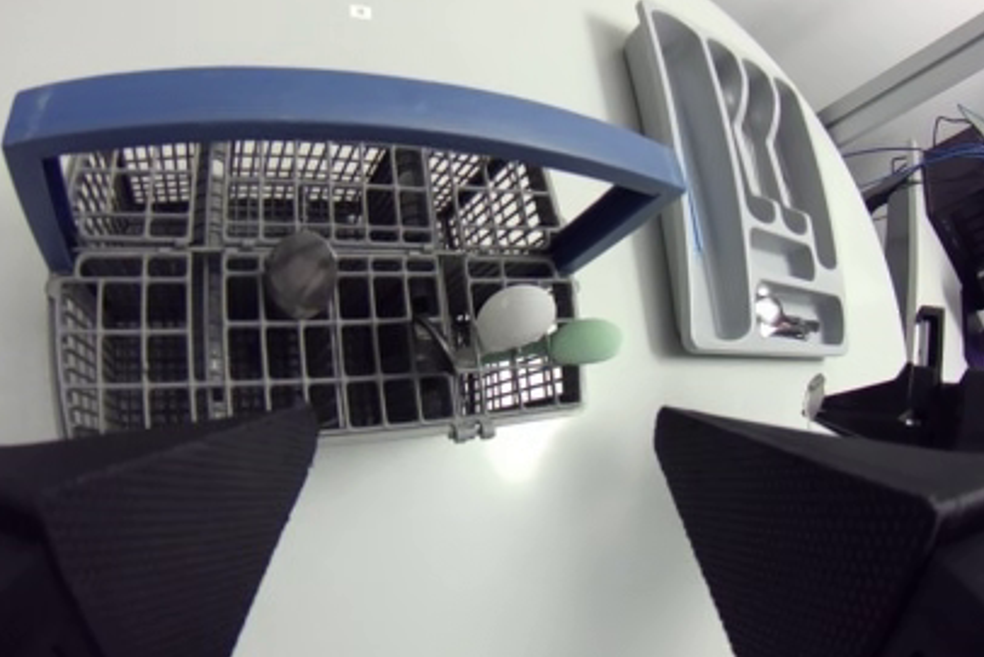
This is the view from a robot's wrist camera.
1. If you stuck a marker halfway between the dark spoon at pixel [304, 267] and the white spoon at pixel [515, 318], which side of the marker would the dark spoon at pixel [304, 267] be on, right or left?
left
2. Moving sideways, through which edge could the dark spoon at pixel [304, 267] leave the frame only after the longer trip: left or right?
right
